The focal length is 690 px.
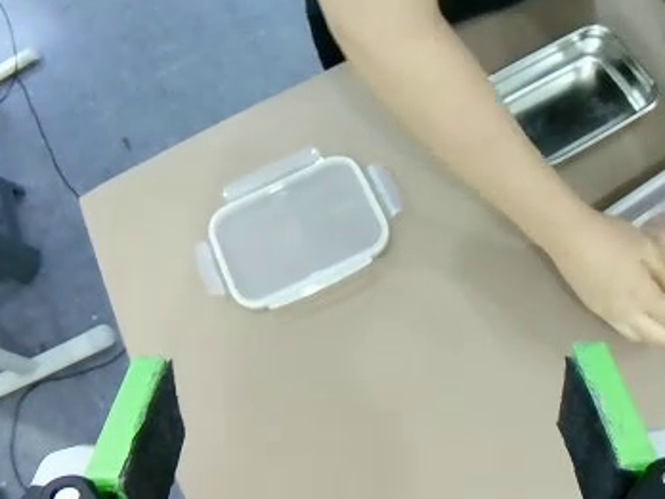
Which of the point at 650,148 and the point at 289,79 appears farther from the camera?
the point at 289,79

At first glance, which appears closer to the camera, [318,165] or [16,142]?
[318,165]

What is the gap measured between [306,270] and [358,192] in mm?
105

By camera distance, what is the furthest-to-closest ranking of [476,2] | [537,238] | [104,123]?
[104,123]
[476,2]
[537,238]

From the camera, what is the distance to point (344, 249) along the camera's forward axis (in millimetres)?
749

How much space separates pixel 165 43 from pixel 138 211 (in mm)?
1348

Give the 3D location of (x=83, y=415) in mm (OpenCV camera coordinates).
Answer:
(-646, 439, 1693)

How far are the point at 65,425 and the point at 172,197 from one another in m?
1.15

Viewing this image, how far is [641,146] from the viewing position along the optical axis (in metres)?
0.74

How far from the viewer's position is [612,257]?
23.17 inches

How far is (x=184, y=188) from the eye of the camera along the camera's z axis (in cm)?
81.2

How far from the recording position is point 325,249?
0.75 meters

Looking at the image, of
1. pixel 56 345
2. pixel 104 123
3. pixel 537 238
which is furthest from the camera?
pixel 104 123

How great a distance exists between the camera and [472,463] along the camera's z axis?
0.66m

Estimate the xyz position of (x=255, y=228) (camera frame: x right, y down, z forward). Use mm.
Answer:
(-87, -23, 774)

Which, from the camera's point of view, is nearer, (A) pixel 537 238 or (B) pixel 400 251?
(A) pixel 537 238

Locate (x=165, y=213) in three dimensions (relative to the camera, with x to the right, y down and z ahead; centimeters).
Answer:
(-19.8, -4.1, 80.5)

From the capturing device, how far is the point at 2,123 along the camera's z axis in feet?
6.62

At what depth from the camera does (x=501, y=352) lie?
0.69 metres

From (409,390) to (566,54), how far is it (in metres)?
0.43

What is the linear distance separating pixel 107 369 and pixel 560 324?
4.383ft

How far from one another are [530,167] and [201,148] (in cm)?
40.9

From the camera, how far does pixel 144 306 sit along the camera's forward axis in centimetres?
77.1
